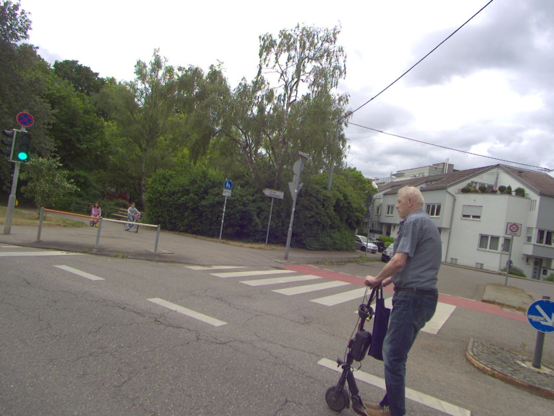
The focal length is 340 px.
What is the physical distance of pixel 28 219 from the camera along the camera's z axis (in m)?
15.1

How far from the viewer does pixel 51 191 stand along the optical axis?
15.7m

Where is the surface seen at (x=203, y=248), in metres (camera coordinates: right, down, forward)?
(-2.86, 1.51, 13.13)

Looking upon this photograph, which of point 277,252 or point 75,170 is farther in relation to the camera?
point 75,170

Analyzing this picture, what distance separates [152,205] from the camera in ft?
68.6

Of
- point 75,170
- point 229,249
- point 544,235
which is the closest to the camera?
point 229,249

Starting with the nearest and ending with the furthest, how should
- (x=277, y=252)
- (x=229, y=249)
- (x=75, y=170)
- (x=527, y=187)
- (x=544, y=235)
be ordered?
(x=229, y=249), (x=277, y=252), (x=75, y=170), (x=527, y=187), (x=544, y=235)

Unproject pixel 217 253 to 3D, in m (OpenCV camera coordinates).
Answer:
(-2.21, 1.62, 12.61)

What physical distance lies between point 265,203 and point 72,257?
1311 cm

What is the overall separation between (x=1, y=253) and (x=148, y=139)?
79.5 ft

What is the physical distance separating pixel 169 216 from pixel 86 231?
6.13 metres

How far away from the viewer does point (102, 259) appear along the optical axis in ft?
28.6

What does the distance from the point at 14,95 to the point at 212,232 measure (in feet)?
40.5

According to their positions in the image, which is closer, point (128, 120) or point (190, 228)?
point (190, 228)

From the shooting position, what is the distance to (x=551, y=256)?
104 ft

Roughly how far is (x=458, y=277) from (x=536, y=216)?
37.2 meters

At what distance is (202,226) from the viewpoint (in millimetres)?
19288

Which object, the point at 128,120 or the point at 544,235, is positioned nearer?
the point at 128,120

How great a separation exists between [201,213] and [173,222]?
73.2 inches

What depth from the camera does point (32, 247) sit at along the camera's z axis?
29.4 ft

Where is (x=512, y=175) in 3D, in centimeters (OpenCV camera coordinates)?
(2417, -319, 3509)

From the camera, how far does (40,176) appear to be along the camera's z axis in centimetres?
1552

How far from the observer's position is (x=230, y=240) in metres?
18.7
